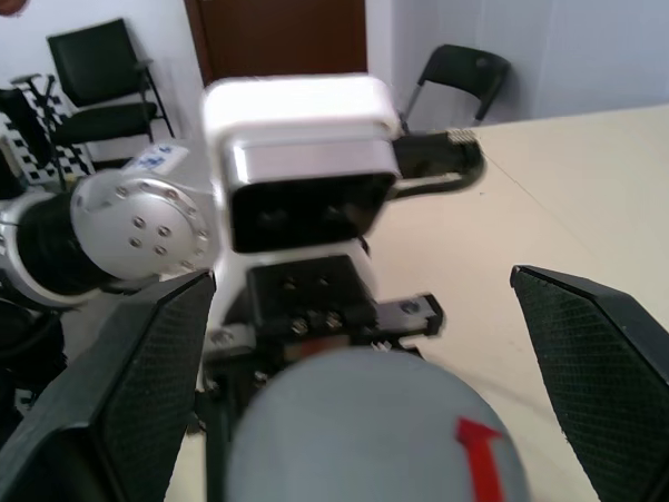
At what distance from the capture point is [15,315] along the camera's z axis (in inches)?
9.68

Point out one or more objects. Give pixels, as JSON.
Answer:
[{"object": "dark brown door", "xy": [283, 25]}]

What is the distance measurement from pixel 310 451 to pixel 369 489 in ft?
0.038

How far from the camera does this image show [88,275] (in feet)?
0.703

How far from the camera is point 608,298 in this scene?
76 mm

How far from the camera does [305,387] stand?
8.5 centimetres

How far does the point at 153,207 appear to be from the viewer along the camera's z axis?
194mm

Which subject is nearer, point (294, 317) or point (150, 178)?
point (294, 317)

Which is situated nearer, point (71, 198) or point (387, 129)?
point (387, 129)

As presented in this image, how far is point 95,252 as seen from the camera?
0.203 m

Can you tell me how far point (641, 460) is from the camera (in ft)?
0.208

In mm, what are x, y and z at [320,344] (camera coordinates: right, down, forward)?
(-4, 26, 122)

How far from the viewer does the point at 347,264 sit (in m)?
0.141

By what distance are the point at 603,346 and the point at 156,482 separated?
0.075 m

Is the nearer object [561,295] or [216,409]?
[561,295]

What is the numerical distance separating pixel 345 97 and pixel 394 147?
0.022 metres

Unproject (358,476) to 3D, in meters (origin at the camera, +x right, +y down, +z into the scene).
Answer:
(0.004, 0.037, 0.071)

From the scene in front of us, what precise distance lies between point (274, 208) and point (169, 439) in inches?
2.22
